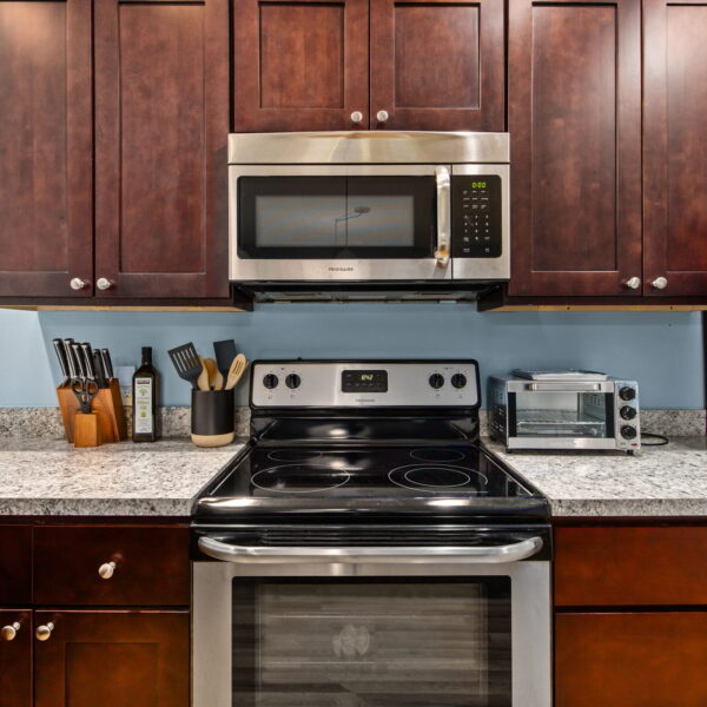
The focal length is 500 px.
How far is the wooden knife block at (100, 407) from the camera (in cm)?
162.7
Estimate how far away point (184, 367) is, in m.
1.604
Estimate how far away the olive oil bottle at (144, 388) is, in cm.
161.6
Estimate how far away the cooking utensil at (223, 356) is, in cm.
169.9
